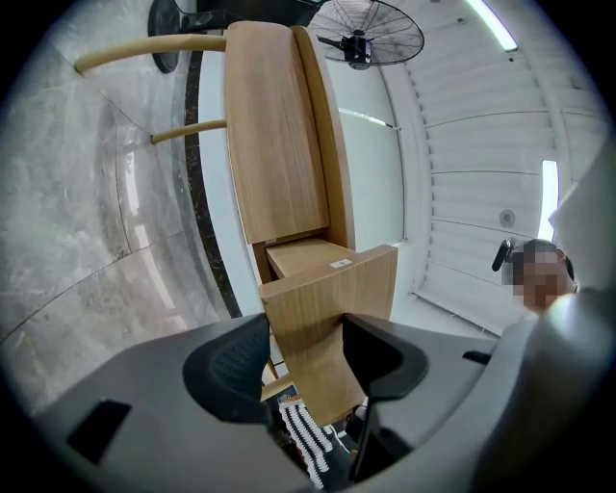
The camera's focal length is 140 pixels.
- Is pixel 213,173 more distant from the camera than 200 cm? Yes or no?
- No
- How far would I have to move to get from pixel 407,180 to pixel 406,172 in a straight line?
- 14 cm
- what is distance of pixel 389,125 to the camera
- 183 cm
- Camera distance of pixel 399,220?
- 230 cm
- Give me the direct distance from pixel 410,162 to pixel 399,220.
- 103 cm
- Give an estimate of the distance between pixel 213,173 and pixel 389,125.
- 261 cm
